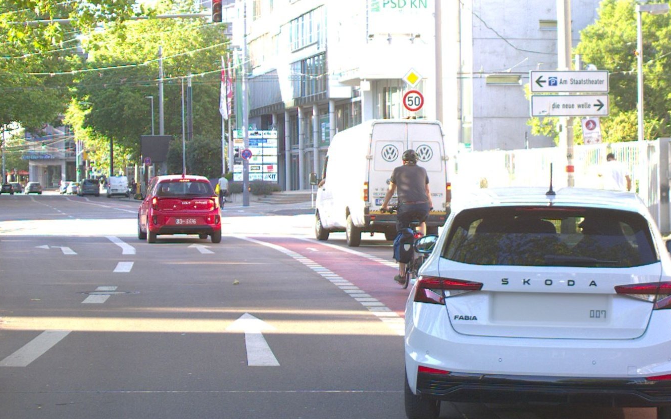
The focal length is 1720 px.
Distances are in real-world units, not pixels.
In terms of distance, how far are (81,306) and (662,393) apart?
10.6m

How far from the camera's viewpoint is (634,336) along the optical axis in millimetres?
9503

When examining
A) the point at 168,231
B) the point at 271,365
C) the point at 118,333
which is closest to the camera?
the point at 271,365

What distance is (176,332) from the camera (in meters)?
16.0

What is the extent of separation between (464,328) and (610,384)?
862 millimetres

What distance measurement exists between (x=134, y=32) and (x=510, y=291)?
84.4 ft

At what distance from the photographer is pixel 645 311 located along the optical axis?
9528 mm

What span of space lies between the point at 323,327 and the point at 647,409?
7.63m

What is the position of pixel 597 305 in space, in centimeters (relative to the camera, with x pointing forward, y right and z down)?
(946, 144, 52)

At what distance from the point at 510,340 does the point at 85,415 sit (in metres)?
2.81

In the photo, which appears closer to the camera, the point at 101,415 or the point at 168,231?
the point at 101,415

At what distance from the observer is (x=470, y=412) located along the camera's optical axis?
33.5ft

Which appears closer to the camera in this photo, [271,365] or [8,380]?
[8,380]

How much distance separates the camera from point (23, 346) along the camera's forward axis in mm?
14829

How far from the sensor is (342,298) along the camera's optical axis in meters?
20.3

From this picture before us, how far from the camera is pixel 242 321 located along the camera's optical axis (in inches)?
682

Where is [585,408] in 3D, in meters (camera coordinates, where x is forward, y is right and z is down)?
(9.49, 1.37, 1.08)

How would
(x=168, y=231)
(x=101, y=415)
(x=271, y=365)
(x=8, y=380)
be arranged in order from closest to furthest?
(x=101, y=415)
(x=8, y=380)
(x=271, y=365)
(x=168, y=231)

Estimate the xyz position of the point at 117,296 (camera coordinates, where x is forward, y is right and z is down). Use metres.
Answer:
(20.60, -2.60, 1.03)

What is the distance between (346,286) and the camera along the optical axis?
73.9ft

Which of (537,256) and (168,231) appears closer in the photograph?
(537,256)

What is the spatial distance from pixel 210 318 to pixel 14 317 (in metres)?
1.98

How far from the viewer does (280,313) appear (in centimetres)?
1833
